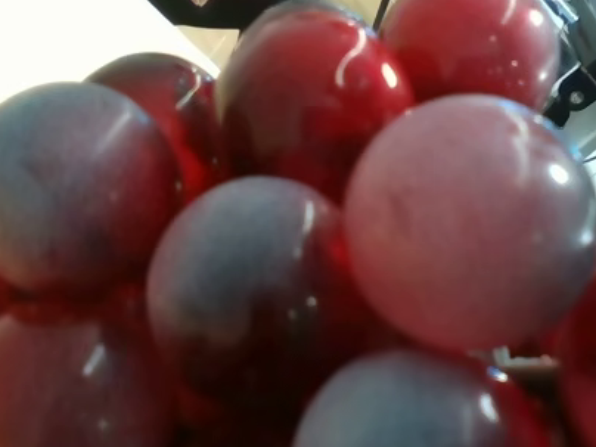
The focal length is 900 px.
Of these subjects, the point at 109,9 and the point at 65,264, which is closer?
the point at 65,264

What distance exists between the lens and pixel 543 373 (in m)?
0.086

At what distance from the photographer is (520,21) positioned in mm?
99

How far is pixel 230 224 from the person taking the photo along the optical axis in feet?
0.268

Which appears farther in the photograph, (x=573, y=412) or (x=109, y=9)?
(x=109, y=9)

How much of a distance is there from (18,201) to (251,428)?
3.1 cm

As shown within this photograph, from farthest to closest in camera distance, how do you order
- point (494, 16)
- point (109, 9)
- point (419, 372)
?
point (109, 9), point (494, 16), point (419, 372)

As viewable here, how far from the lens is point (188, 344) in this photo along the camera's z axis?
0.082 meters

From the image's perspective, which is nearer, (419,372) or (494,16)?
(419,372)

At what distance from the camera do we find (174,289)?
0.270 feet

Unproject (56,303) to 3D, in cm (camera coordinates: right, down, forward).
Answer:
(-2.3, 0.8, 8.9)

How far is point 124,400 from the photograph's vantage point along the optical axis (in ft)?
0.276

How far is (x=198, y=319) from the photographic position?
3.20 inches

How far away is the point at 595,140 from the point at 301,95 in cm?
102.3

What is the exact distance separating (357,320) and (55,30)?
0.536 meters

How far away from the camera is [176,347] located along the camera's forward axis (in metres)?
0.083

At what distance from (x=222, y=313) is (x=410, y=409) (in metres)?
0.019

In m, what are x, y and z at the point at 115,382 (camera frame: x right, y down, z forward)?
(-0.017, 0.015, 0.084)

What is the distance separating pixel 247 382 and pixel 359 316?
0.039 ft

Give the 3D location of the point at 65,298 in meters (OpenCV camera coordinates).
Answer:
(-0.022, 0.007, 0.089)

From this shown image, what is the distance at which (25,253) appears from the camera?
8.5cm

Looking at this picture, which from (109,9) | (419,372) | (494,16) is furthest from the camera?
(109,9)
